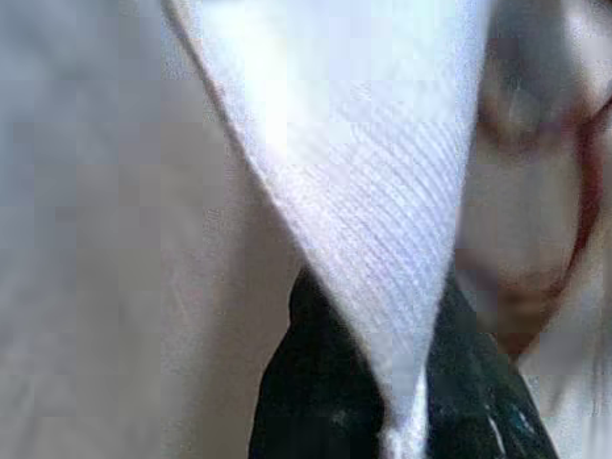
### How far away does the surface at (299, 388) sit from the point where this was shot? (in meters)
0.061

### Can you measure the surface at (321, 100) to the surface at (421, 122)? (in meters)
0.012

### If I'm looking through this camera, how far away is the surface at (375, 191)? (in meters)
0.059

